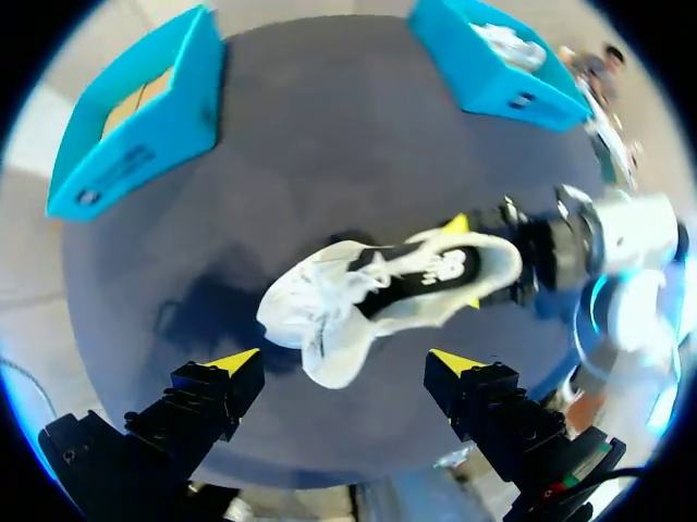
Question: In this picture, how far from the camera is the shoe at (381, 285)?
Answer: 20.1cm

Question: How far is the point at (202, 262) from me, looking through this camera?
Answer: 27.5cm

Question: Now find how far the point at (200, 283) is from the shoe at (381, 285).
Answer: 24.6cm

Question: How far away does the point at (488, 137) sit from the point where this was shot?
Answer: 30.3cm

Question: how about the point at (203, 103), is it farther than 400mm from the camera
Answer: Nope

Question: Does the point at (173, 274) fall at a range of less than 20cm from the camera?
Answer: Nope

